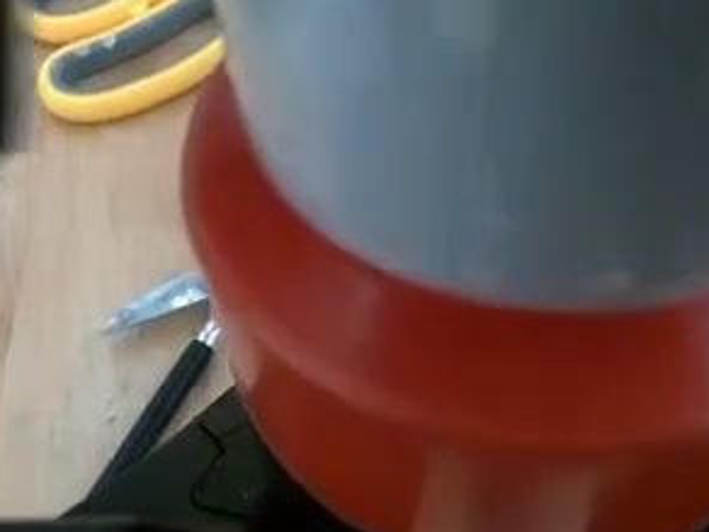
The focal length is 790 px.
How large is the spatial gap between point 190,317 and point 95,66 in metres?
0.09

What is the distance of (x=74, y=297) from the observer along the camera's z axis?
197 millimetres

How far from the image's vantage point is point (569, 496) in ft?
0.18

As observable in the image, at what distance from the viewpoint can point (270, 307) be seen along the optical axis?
55mm

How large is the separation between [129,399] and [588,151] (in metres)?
0.16

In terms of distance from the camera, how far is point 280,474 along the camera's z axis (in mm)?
67

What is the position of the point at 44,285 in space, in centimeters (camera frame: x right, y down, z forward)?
(-7.8, 0.5, 19.9)

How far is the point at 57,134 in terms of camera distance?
0.22m

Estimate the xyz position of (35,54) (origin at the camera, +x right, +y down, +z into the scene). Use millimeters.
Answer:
(-100, -66, 241)

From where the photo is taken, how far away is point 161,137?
22.3cm

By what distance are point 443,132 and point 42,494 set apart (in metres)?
0.16

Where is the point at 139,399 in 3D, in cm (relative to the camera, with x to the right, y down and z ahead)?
(-4.9, 3.0, 18.3)

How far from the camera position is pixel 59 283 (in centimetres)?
20.0

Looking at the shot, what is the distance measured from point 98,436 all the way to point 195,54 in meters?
0.12

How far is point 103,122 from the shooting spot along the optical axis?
22.6 cm

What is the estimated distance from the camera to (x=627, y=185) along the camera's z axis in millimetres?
46
